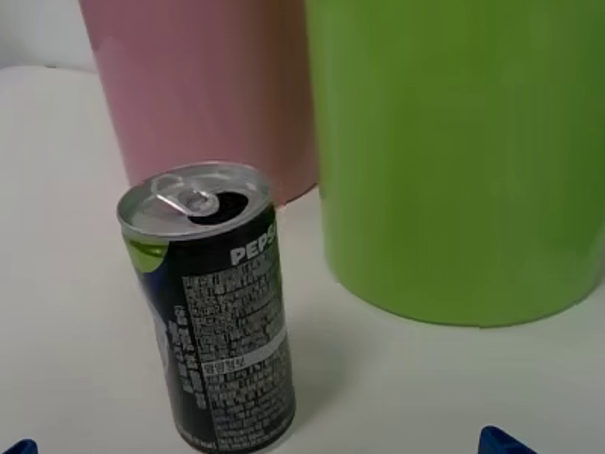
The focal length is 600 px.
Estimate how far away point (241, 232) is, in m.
0.182
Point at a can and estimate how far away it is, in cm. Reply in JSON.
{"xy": [207, 259], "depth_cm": 18.1}
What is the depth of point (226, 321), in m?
0.195
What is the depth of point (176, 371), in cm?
21.2
